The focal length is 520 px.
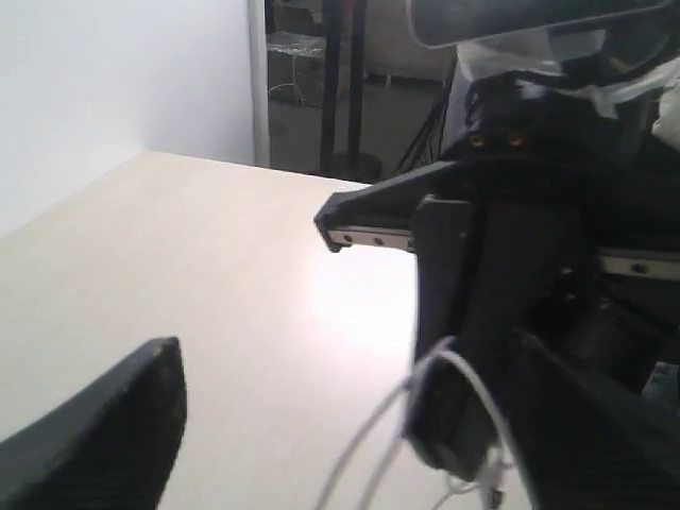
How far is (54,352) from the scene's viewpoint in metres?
0.55

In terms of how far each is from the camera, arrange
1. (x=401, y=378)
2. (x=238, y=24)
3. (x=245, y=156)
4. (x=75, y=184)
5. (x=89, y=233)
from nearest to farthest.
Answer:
(x=401, y=378), (x=89, y=233), (x=75, y=184), (x=238, y=24), (x=245, y=156)

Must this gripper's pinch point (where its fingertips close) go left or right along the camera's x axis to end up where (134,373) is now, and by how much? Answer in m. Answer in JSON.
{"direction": "left", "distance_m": 0.040}

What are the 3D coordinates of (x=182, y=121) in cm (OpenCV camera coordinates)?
(-34.2, -24.1, 115.2)

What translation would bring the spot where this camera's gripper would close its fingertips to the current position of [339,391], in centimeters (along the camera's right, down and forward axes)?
(0.0, 12.9, 40.8)

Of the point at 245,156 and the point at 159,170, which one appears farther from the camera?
the point at 245,156

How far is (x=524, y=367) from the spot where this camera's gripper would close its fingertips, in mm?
40

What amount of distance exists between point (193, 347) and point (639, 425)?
1.768 ft

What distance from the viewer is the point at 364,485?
442mm

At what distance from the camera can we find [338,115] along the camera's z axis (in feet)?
10.00

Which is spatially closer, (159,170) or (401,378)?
(401,378)

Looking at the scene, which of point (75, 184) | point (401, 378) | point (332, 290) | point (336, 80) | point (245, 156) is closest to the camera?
point (401, 378)

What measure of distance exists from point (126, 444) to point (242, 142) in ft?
4.74

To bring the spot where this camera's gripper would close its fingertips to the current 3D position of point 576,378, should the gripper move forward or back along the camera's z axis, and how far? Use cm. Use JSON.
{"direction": "back", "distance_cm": 2.6}

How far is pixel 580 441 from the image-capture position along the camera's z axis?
0.09 m

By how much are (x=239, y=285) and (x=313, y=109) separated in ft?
10.30

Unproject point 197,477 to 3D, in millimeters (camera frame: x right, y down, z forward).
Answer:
(-117, 205, 439)

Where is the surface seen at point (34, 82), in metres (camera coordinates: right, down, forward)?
(-0.422, -0.207, 0.734)

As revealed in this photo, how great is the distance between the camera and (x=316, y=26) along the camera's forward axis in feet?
11.49

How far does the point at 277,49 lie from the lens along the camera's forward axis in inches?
139.17

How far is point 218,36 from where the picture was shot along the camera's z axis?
1.26 meters

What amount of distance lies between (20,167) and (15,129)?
54 millimetres

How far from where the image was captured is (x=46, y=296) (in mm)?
630

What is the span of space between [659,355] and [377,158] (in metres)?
2.62

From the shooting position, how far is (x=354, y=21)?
262.7 centimetres

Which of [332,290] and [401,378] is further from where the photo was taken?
[332,290]

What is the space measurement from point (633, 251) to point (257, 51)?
144.8 centimetres
